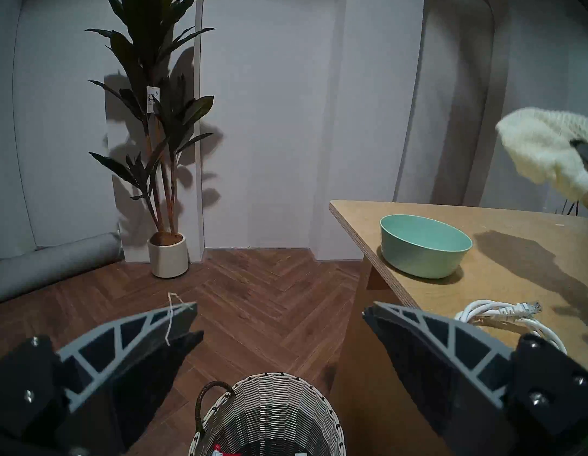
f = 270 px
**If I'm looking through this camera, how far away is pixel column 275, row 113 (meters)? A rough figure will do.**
1.64

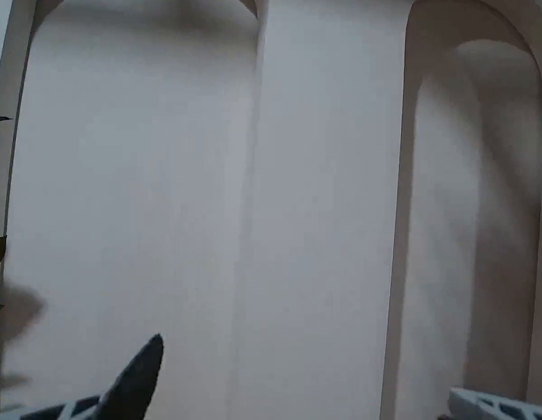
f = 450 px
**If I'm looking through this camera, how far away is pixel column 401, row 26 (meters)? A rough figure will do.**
1.58

